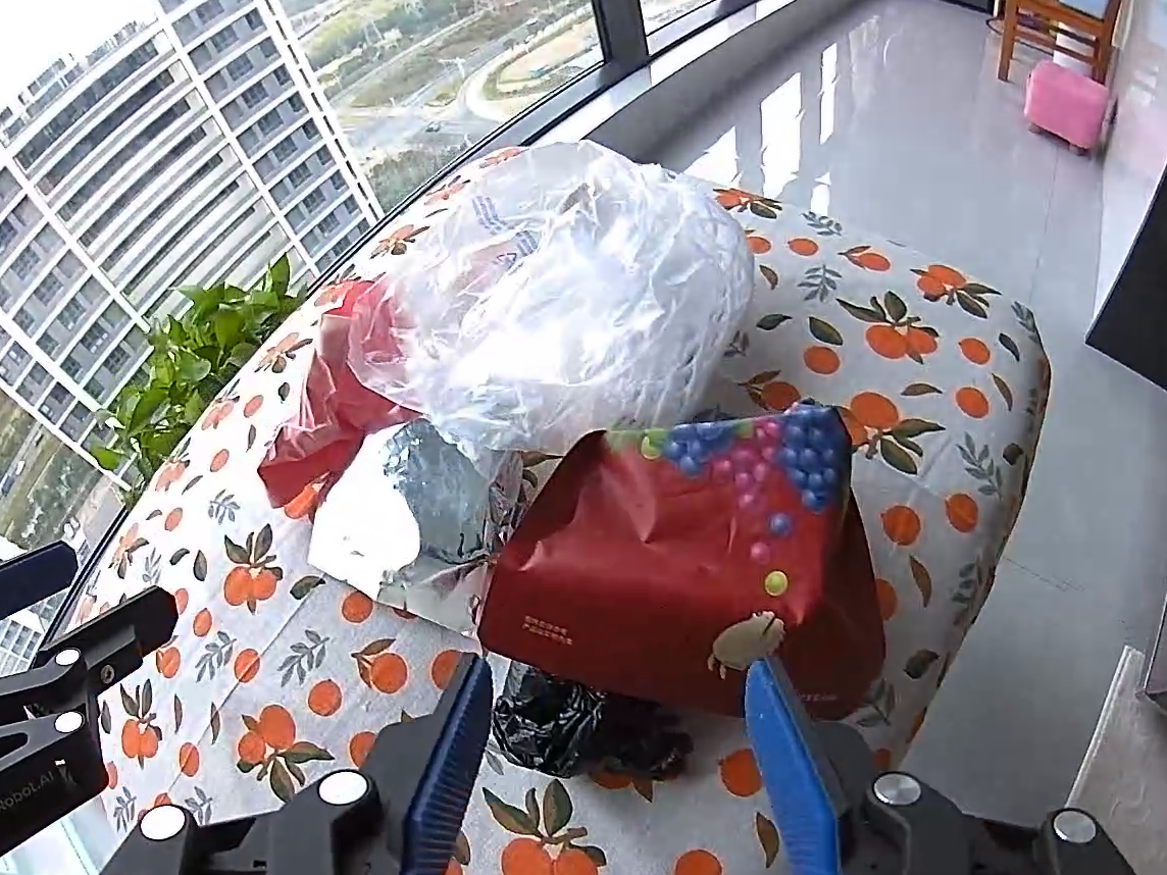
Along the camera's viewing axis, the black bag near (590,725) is twenty-three centimetres out.
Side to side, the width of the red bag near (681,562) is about fifteen centimetres.
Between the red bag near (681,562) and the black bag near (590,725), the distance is seven centimetres.
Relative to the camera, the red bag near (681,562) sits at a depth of twenty-three centimetres.
